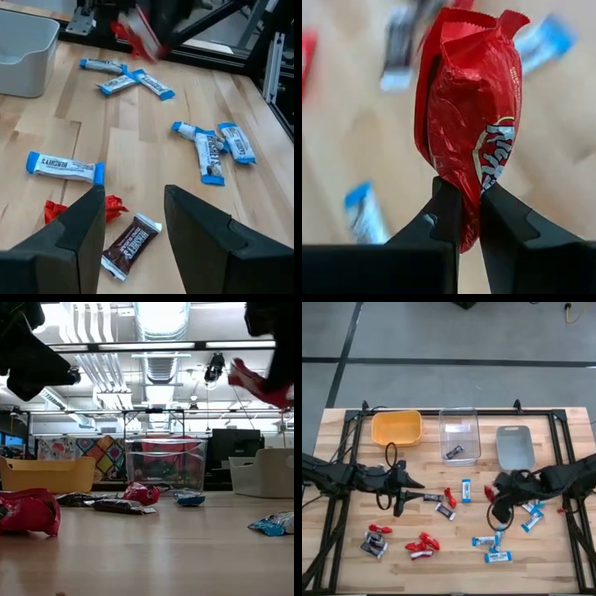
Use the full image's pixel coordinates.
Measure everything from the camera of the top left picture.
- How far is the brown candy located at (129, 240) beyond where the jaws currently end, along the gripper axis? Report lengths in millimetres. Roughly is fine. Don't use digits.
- one hundred eighteen millimetres
